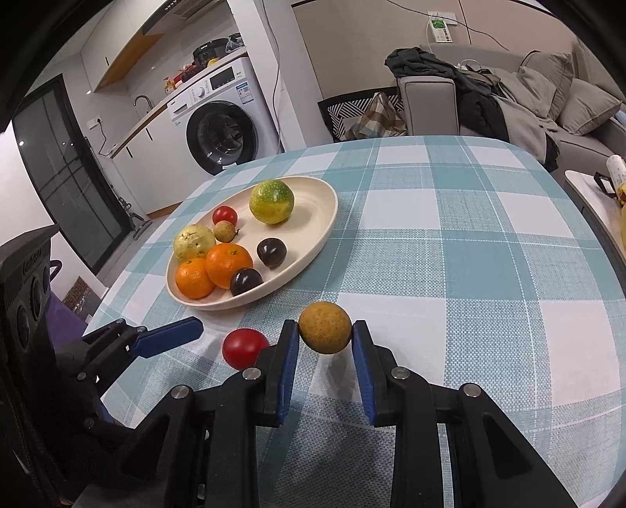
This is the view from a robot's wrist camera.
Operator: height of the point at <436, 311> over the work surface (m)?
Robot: 0.000 metres
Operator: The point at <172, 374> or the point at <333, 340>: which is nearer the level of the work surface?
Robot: the point at <172, 374>
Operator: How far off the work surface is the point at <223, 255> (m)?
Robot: 0.038 metres
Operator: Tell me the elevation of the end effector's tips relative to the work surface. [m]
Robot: 0.020 metres
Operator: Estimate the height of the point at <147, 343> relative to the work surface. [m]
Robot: 0.047 metres
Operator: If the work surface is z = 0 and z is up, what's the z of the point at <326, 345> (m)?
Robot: 0.032 metres
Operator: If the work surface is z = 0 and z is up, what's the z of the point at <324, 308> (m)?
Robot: 0.041 metres
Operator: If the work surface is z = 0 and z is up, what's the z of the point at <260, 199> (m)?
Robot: 0.043 metres
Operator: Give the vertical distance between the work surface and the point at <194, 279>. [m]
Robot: 0.029 metres
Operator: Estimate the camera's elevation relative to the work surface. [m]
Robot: 0.134 metres
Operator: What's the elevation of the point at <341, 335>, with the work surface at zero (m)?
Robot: 0.033 metres
